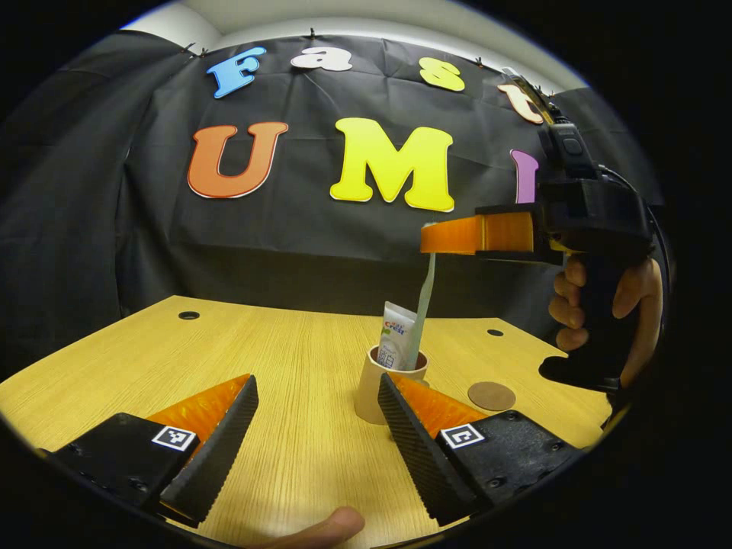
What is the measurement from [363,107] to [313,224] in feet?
1.530

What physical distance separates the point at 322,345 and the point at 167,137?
0.831 metres

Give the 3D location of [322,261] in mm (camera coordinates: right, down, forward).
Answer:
(-113, -40, 625)

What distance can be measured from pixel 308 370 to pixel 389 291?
395mm

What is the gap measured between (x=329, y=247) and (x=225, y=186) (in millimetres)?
353

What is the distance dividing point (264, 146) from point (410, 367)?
69.8 centimetres

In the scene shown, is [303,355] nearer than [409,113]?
Yes

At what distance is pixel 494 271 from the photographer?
71.3 cm

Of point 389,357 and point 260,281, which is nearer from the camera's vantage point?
point 389,357

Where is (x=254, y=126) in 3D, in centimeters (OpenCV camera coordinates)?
(-30.4, -51.2, 54.4)

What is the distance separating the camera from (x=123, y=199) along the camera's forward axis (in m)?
0.421

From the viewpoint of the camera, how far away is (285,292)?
2.033 ft

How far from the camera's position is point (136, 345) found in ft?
0.812

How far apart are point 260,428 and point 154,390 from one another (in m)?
0.146

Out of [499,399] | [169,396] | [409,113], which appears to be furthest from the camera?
[409,113]

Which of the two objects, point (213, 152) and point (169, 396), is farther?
point (213, 152)

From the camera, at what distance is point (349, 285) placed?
2.130ft

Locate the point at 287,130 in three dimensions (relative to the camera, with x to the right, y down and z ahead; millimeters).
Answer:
(-203, -480, 569)

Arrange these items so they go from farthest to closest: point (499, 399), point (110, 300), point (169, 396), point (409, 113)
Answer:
point (409, 113), point (110, 300), point (499, 399), point (169, 396)

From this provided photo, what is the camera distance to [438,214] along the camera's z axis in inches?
26.05

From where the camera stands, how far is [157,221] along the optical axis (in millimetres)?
494

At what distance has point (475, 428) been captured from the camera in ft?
0.231

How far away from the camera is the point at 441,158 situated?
641 millimetres
